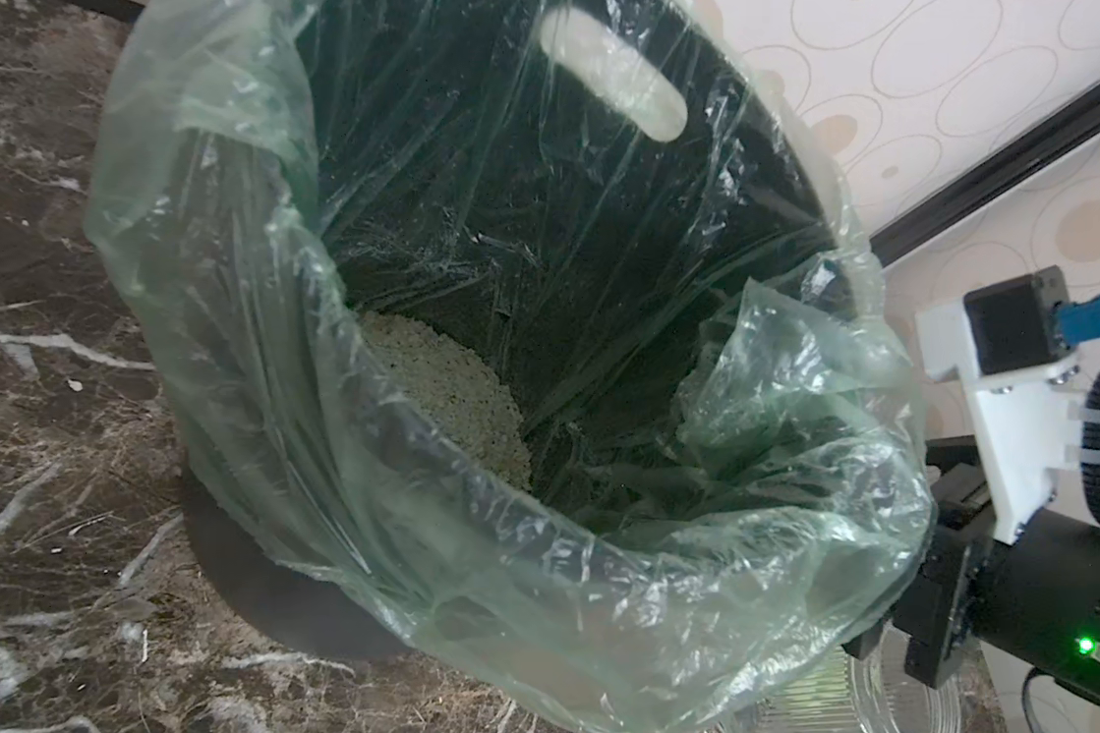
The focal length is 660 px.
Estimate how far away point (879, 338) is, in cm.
20.9
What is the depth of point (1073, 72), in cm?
63.3
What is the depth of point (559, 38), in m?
0.238
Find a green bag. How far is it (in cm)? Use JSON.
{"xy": [430, 121], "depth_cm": 25.6}
